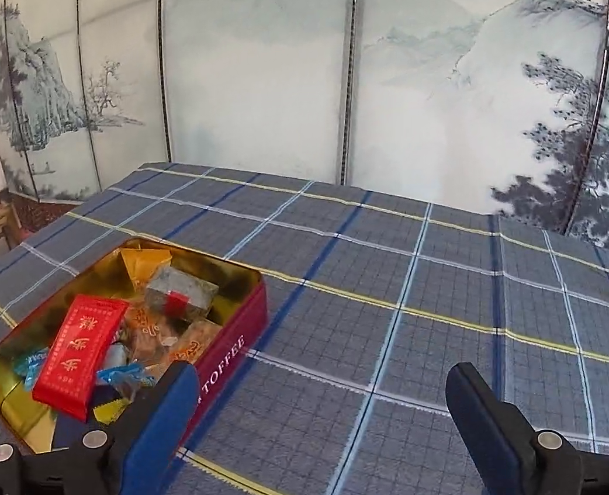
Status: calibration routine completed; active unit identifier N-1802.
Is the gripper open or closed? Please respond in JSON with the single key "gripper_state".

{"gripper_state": "open"}

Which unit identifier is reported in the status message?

N-1802

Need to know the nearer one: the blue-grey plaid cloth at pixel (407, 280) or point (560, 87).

the blue-grey plaid cloth at pixel (407, 280)

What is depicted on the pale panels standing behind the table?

The panels bear an ink-wash style landscape with mountains and trees.

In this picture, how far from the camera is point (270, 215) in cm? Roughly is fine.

52 centimeters

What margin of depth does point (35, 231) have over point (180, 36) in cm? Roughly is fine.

83 centimeters

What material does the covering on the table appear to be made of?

Woven fabric

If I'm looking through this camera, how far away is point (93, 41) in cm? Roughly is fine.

89 centimeters

